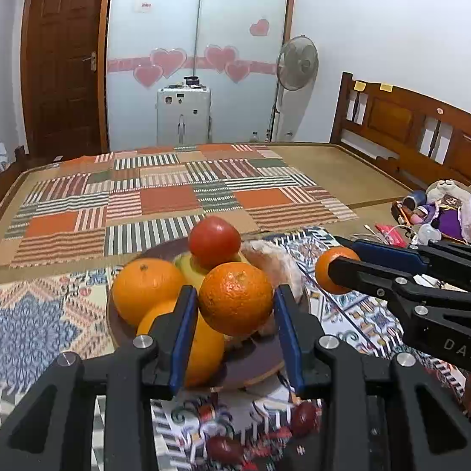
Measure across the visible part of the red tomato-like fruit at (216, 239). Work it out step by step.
True size ≈ 4.5 cm
Opposite edges: (197, 259), (231, 225)
Size in pixels = √((231 - 197)² + (259 - 225)²) = 48 px
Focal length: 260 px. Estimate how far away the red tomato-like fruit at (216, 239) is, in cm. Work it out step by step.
Distance from the camera = focal length × true size / size in pixels = 260 × 4.5 / 48 = 24.4 cm
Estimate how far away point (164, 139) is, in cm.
168.6
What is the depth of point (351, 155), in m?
1.48
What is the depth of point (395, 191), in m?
1.10
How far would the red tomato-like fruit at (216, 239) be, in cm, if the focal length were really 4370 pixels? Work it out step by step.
Distance from the camera = focal length × true size / size in pixels = 4370 × 4.5 / 48 = 409.7 cm
